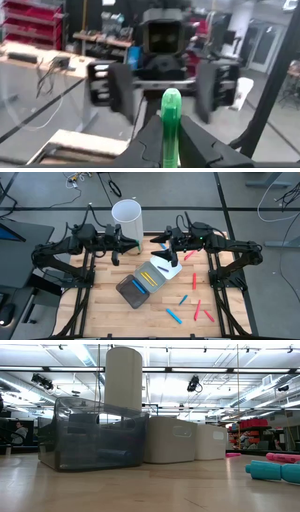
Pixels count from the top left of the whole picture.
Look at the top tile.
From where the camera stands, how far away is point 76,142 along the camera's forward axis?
82.5 centimetres

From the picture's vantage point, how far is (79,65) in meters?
2.200

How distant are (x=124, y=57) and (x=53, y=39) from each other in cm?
172.5

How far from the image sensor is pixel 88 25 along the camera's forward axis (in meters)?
4.831

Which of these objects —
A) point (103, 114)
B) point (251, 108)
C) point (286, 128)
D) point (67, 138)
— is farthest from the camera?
point (251, 108)

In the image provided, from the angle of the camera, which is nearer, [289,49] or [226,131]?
[289,49]

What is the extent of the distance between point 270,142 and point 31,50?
349.9cm

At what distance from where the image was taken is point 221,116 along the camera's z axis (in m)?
3.451

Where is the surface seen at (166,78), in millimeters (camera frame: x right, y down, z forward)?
(20, -6, 244)

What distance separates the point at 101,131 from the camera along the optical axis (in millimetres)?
2424

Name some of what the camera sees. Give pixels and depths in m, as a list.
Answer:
- green marker (170, 111): 0.096 m

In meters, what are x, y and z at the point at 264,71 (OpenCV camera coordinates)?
(3.096, -0.333, 5.204)

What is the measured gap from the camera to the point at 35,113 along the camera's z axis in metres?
2.560

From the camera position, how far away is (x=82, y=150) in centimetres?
77.6

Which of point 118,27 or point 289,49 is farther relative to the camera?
point 118,27

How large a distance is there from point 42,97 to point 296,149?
3.936 m

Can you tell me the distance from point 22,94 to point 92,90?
333.9 cm

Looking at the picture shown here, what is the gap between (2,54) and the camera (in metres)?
2.014
